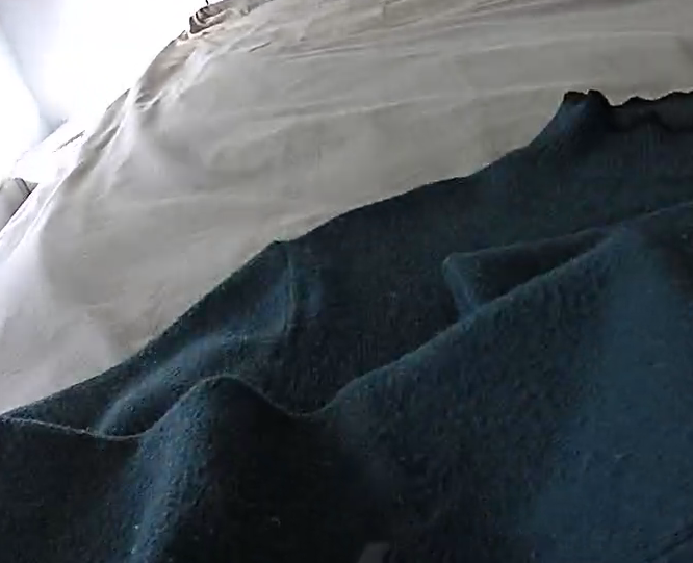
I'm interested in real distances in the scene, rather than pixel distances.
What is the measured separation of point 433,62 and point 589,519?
1.399ft

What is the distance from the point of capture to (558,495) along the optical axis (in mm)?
107

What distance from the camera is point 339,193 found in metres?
0.33

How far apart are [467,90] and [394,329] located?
242 millimetres

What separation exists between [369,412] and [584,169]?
0.518 feet

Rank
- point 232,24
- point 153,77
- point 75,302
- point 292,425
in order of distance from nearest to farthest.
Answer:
point 292,425 → point 75,302 → point 153,77 → point 232,24

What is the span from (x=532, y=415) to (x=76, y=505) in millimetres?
130

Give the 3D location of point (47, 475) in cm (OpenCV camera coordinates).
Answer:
(-9.4, 5.2, 17.2)

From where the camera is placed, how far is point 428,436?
135mm

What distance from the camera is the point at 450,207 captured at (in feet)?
0.84

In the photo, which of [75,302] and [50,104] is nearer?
[75,302]

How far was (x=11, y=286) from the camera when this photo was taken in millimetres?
424

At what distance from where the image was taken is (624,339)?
0.401 feet

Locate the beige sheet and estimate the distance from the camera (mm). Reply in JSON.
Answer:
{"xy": [436, 85], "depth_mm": 419}

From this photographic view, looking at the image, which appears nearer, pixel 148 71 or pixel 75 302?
pixel 75 302

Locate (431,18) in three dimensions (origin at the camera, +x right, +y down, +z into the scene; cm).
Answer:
(7.7, -29.8, 67.4)

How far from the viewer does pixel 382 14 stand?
2.754ft

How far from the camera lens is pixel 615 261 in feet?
0.46
